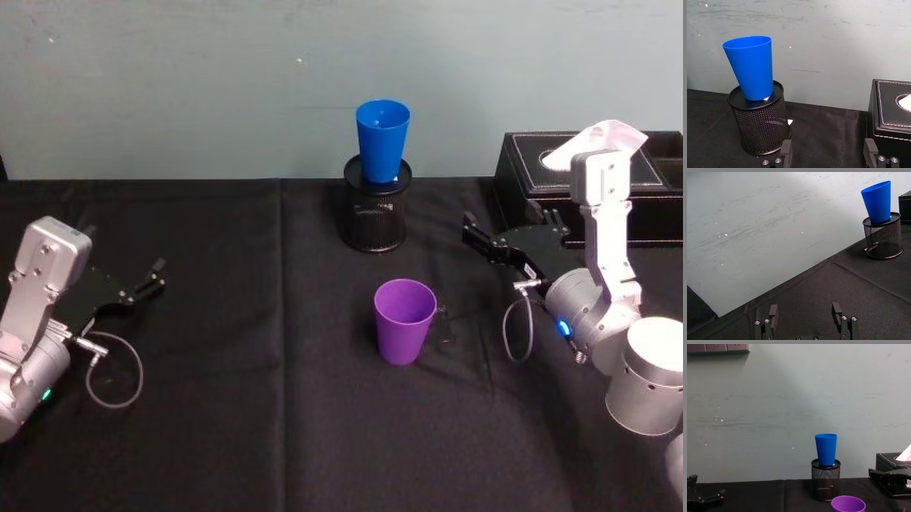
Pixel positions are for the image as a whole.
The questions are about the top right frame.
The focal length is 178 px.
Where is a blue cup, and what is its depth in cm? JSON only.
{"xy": [752, 67], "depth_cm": 22.4}
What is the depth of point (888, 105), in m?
0.25
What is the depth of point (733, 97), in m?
0.27
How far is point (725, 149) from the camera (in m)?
0.30
